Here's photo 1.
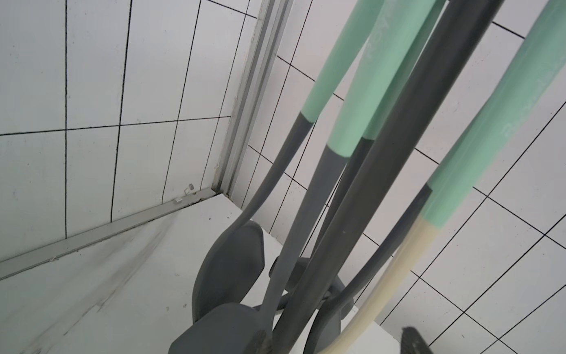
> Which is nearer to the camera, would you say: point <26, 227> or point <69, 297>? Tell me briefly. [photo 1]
Point <69, 297>, it seems.
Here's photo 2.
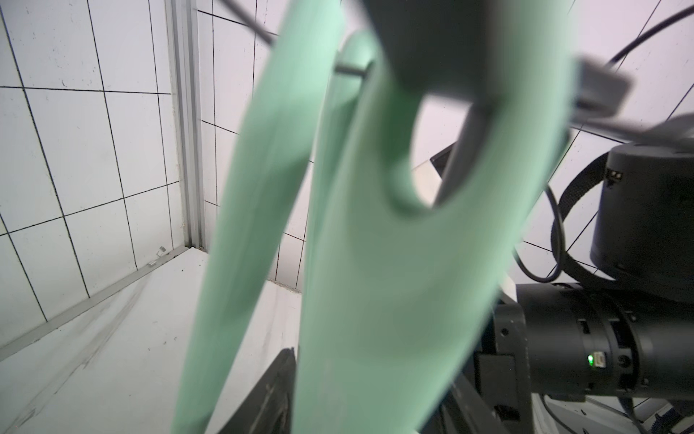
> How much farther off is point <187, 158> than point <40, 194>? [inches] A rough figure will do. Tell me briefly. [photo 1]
Around 6 inches deeper.
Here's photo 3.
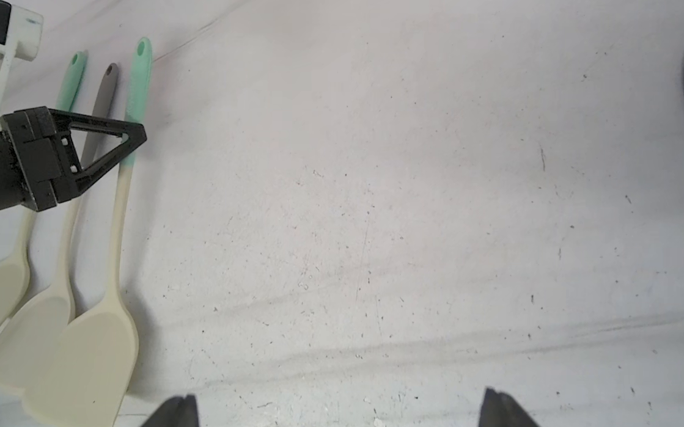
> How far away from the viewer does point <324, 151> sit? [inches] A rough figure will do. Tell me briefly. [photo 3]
13 inches.
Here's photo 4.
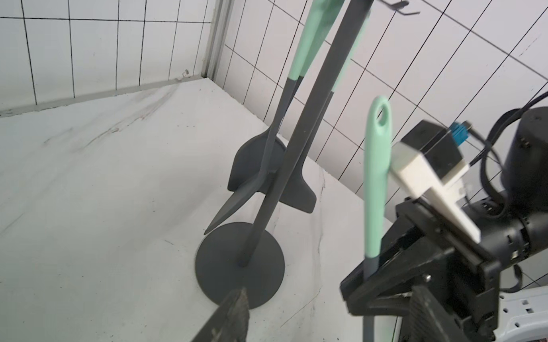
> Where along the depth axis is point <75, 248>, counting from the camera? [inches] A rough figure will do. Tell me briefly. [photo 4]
Around 16 inches.
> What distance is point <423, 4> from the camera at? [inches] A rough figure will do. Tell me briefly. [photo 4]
Depth: 18 inches.
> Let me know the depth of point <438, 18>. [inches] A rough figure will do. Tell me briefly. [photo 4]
18 inches, roughly.
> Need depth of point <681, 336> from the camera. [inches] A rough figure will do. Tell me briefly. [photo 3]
It's roughly 9 inches from the lens.
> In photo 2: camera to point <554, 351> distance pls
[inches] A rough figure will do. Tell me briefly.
It's about 5 inches away.
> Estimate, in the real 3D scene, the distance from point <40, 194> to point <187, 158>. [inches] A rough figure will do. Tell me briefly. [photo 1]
It comes to 8 inches.
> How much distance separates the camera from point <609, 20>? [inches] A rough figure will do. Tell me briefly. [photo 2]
11 inches.
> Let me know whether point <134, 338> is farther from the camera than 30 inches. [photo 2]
no
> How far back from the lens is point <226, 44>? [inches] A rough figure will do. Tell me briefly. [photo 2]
The camera is 16 inches from point <226, 44>.
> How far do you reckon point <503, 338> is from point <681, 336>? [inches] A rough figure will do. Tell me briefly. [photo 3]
4 inches
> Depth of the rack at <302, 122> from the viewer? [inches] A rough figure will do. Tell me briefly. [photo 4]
It's about 11 inches away.
